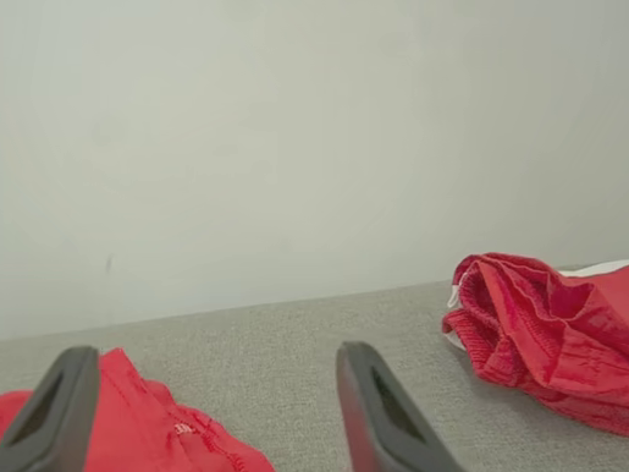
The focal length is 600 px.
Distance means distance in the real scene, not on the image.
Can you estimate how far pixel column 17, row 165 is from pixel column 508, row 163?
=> They're about 46.8 centimeters apart.
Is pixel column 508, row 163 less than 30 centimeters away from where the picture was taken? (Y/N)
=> N
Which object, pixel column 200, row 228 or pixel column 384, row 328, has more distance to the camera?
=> The more distant is pixel column 200, row 228.
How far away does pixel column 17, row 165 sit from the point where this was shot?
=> 56.4 centimeters from the camera.
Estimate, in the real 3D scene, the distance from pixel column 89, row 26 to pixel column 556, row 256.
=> I'd say 49.6 centimeters.
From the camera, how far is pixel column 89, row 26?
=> The camera is 54.3 centimeters from pixel column 89, row 26.
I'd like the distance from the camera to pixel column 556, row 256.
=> Pixel column 556, row 256 sits about 64.0 centimeters away.
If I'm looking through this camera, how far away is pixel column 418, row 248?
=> 62.5 centimeters or so.
